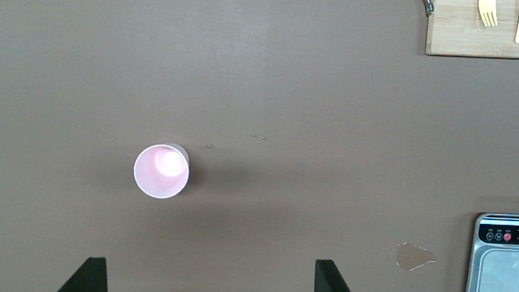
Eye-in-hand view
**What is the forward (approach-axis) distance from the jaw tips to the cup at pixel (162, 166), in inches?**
16.0 in from the fingertips.

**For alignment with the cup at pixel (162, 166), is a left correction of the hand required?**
Yep.

